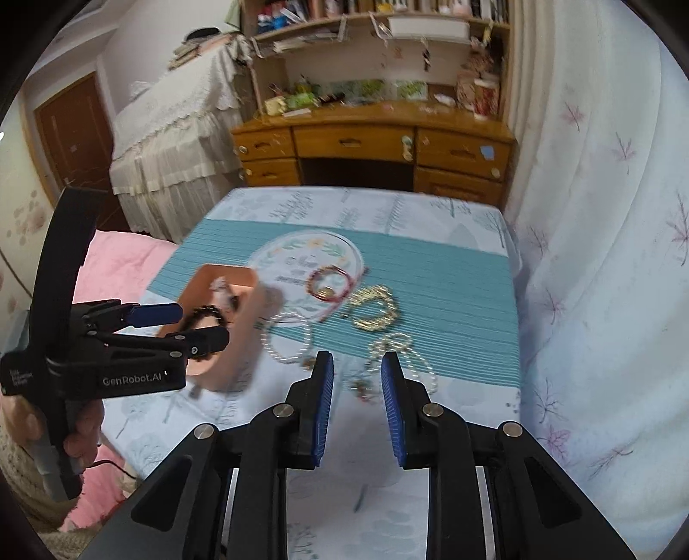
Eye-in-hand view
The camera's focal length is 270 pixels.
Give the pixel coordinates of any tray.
246,319
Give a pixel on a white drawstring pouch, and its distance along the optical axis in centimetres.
I don't see any white drawstring pouch in this image.
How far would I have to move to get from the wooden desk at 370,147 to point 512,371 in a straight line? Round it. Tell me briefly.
The distance is about 89 cm.
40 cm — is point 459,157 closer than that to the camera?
no
